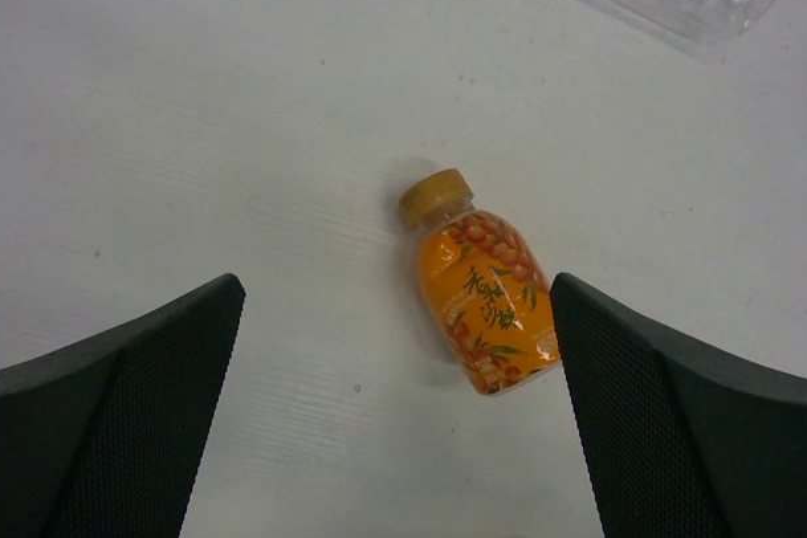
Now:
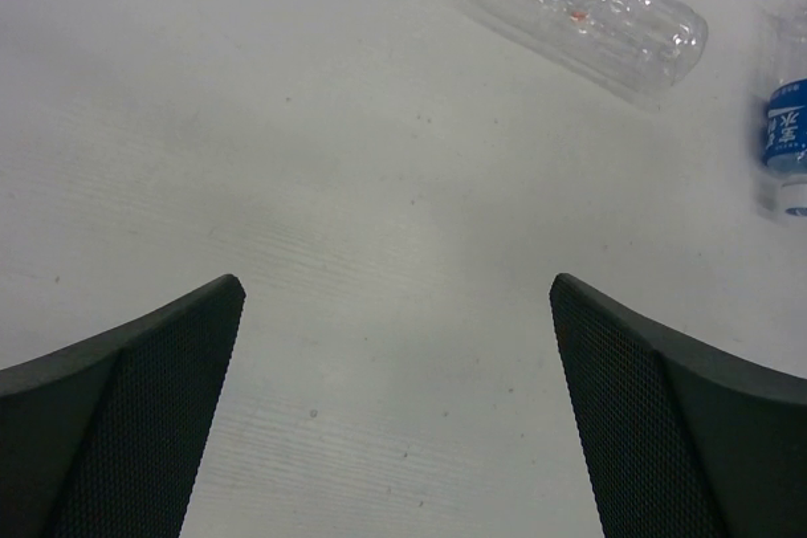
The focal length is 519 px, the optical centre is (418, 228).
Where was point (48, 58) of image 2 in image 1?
[78, 27]
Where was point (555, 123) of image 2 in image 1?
[608, 81]
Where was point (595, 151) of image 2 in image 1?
[652, 110]
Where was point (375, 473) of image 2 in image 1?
[421, 449]
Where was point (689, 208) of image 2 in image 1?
[756, 170]
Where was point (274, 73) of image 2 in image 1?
[308, 35]
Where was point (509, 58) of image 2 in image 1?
[557, 11]
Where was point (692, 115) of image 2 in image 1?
[760, 68]
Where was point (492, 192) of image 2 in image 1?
[540, 157]
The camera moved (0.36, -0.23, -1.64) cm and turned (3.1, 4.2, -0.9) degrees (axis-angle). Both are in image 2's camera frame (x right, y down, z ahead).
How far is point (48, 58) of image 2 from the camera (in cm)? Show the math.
In image 1: (78, 27)
Lens distortion: small
With the camera's turn undone = (78, 27) rotated by (-3.1, -4.2, 0.9) degrees = (32, 43)
Shift in x = 32 - 48 = -16 px
Pixels from centre = 32 - 418 = -386 px
Depth = (focal length · move right - pixels from centre · move ahead) / shift = (519 · 0.36 - (-386) · (-1.64)) / (-16) = (186.84 - 633.04) / (-16) = -446.2 / (-16) = 27.9 cm
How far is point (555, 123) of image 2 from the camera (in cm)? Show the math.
In image 1: (608, 81)
Lens distortion: small
With the camera's turn undone = (608, 81) rotated by (-3.1, -4.2, 0.9) degrees = (566, 117)
Shift in x = 566 - 555 = 11 px
Pixels from centre = 566 - 418 = 148 px
Depth = (focal length · move right - pixels from centre · move ahead) / shift = (519 · 0.36 - 148 · (-1.64)) / 11 = (186.84 - (-242.72)) / 11 = 429.56 / 11 = 39.1 cm
